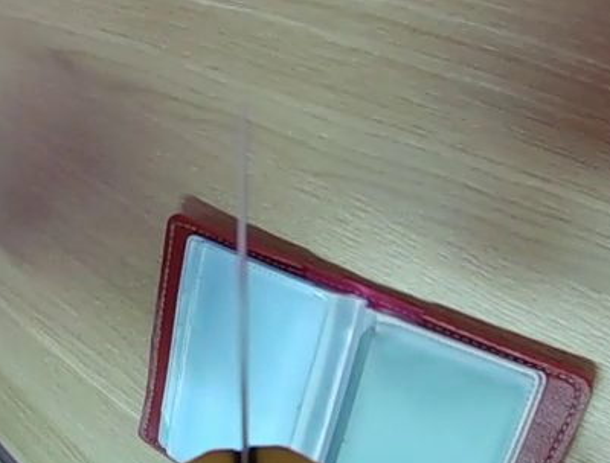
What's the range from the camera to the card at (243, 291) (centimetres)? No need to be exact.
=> In camera coordinates, the card at (243, 291) has a depth of 21 cm.
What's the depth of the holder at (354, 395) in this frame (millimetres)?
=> The estimated depth of the holder at (354, 395) from the camera is 199 mm.
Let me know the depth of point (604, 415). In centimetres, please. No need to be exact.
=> From the viewpoint of this photo, point (604, 415) is 16 cm away.
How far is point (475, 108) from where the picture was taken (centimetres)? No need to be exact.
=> From where the picture was taken, point (475, 108) is about 18 cm away.
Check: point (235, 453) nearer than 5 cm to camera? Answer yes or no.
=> No.
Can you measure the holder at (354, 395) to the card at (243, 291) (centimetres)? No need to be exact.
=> In the real scene, the holder at (354, 395) and the card at (243, 291) are separated by 5 cm, point to point.
